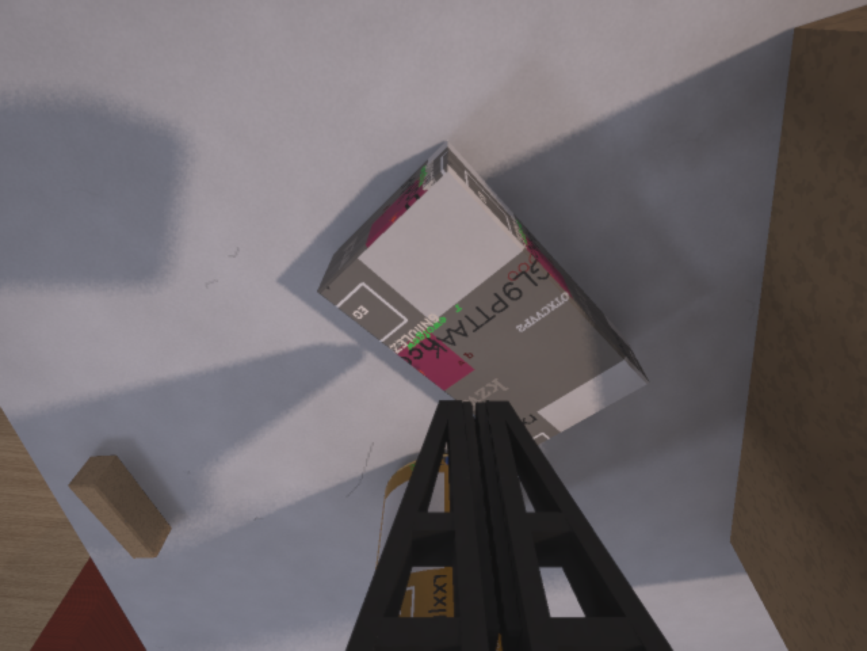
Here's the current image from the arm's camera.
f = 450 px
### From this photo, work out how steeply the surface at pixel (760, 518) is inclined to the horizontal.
90°

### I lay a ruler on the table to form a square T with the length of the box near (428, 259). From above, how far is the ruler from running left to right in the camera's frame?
46°

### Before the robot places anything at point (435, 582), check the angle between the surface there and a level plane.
90°

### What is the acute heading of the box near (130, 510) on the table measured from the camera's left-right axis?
85°

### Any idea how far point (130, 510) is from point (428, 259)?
17.0 cm

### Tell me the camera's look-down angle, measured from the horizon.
55°

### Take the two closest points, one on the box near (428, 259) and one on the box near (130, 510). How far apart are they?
12.9 cm

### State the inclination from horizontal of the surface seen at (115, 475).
90°

